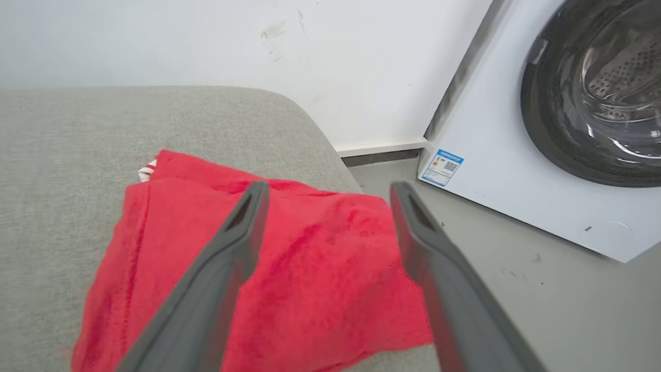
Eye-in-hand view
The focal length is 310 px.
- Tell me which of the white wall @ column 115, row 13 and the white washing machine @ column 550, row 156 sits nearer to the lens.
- The white wall
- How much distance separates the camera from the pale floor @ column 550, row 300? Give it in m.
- 0.760 m
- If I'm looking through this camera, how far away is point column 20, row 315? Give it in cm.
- 15.5 cm
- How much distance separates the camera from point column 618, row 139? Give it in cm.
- 63.6 cm
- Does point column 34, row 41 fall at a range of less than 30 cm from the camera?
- No
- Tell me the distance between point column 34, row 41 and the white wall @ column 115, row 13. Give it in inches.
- 4.7 in
